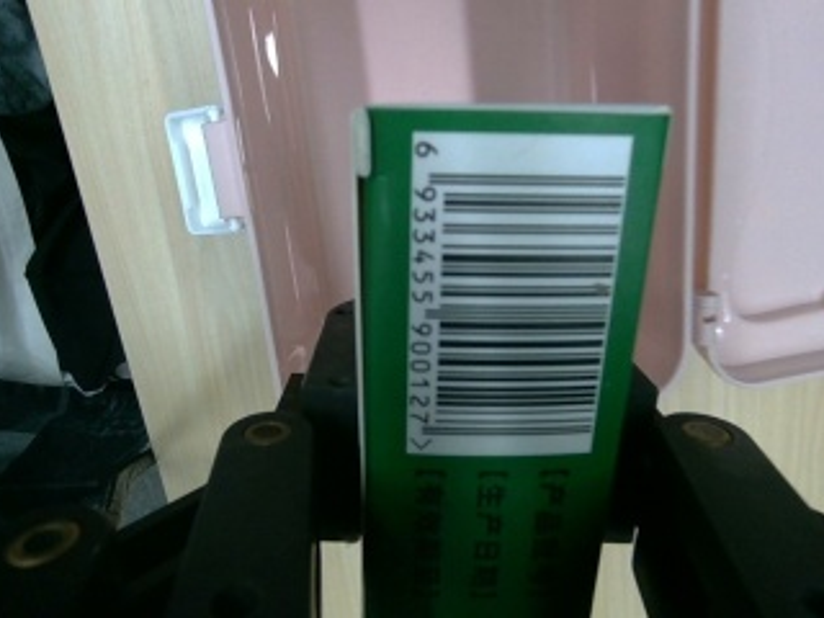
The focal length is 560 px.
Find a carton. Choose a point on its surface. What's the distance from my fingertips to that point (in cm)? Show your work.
Where the fingertips would meet: at (447, 340), depth ~ 11.2 cm
Carton: at (508, 320), depth ~ 6.5 cm
Forward = object depth - fingertip depth = 6.5 - 11.2 = -4.7 cm
Right of the fingertips ~ 0.3 cm
Down from the fingertips ~ -0.5 cm
Distance = sqrt(forward**2 + right**2 + down**2) = sqrt((-4.7)**2 + 0.3**2 + (-0.5)**2) = 4.7 cm
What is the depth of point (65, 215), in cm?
37.0
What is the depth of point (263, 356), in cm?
33.9
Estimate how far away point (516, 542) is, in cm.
7.4
